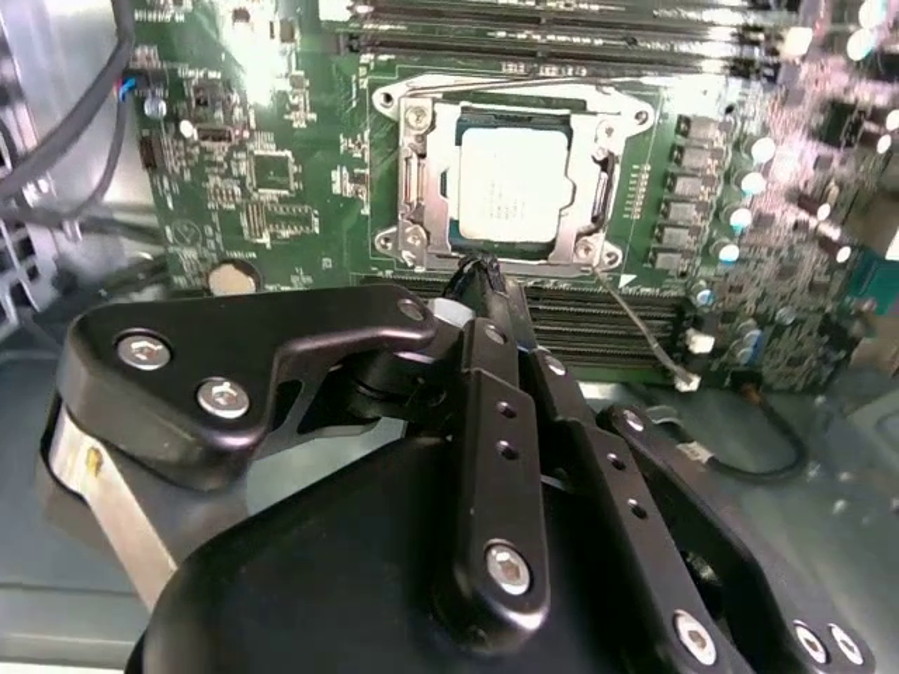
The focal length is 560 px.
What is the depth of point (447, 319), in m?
0.13
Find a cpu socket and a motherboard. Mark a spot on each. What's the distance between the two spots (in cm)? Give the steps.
Cpu socket: pixel (510, 162), depth ≈ 20.7 cm
Motherboard: pixel (679, 155), depth ≈ 20.8 cm
Offset in the image plane ≈ 6.4 cm
Depth offset = 20.8 − 20.7 = 0.1 cm
Distance = √(offset in the image plane² + depth offset²) = √(6.4² + 0.1²) = 6.4 cm
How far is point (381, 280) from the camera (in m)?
0.24
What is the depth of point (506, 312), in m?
0.14
